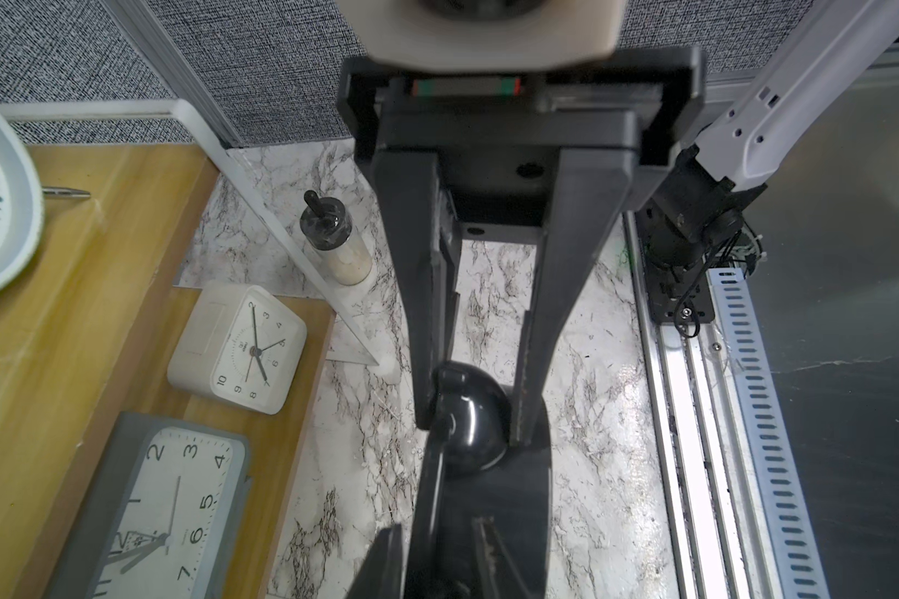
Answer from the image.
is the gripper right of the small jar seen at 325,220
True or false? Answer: True
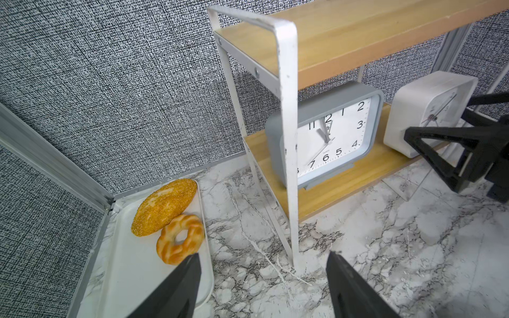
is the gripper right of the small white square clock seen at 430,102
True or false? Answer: False
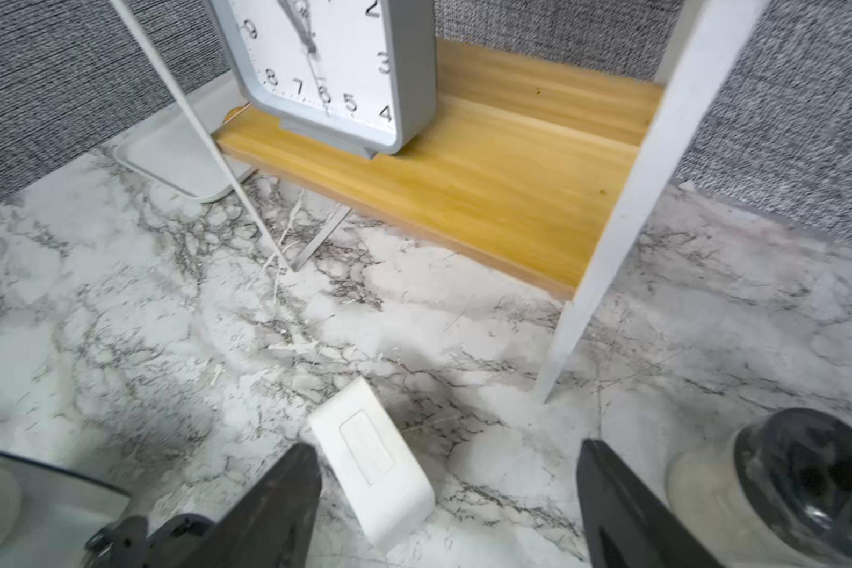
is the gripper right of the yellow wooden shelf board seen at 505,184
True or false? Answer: False
